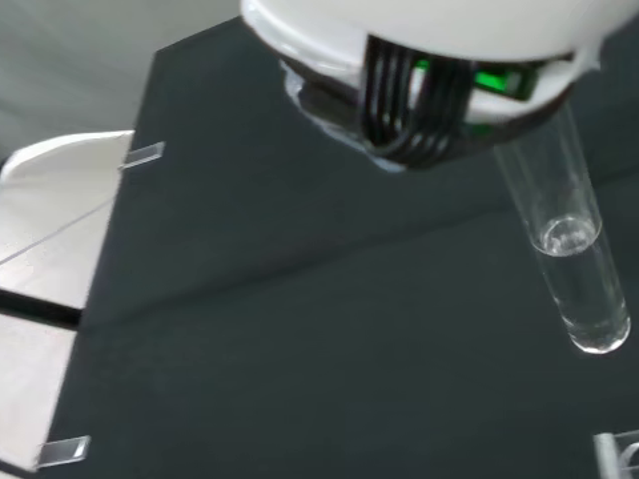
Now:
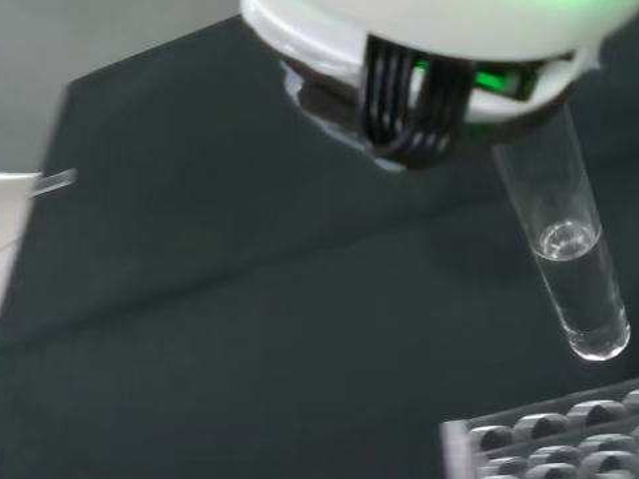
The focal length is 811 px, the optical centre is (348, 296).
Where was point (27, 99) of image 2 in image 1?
[109, 66]
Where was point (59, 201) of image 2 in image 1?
[149, 176]
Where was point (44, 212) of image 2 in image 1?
[134, 187]
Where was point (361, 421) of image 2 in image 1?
[478, 419]
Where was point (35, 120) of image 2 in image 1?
[116, 88]
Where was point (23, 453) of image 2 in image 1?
[119, 435]
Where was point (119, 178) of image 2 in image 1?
[212, 151]
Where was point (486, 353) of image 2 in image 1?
[620, 350]
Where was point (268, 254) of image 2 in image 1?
[371, 235]
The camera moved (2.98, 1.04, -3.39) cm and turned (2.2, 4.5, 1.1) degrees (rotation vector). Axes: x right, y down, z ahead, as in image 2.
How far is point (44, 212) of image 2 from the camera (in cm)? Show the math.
In image 1: (134, 187)
Lens distortion: small
With the camera's turn undone = (134, 187) rotated by (-2.2, -4.5, -1.1) degrees = (64, 221)
Shift in x = 64 - 44 = 20 px
Pixels from centre = 64 - 348 = -284 px
Depth = (focal length * move right - pixels from centre * move ahead) / shift = (811 * 2.98 - (-284) * (-3.39)) / 20 = (2416.78 - 962.76) / 20 = 1454.02 / 20 = 72.7 cm
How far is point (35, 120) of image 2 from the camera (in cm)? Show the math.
In image 1: (116, 88)
Lens distortion: small
With the camera's turn undone = (116, 88) rotated by (-2.2, -4.5, -1.1) degrees = (44, 121)
Shift in x = 44 - 35 = 9 px, too small to triangulate
Depth by eye ~ 184.5 cm
